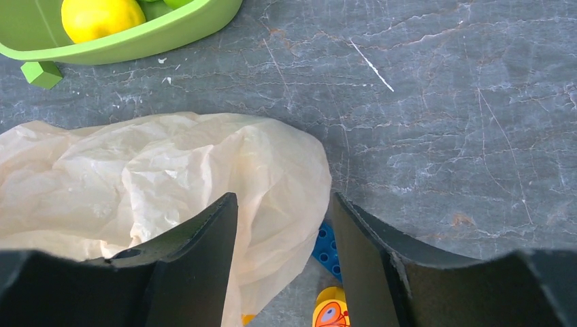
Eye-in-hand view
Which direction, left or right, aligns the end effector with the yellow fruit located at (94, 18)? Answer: left
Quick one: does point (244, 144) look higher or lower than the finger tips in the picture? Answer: Higher
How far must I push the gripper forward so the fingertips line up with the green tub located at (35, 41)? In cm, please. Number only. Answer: 22.2
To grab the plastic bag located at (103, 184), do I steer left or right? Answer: left
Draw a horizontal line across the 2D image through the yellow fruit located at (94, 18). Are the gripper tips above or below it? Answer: Below
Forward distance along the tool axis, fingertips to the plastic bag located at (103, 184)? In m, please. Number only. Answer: 0.038
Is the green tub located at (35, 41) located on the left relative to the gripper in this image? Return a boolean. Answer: True
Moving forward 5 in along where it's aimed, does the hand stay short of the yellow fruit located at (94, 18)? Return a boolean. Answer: True
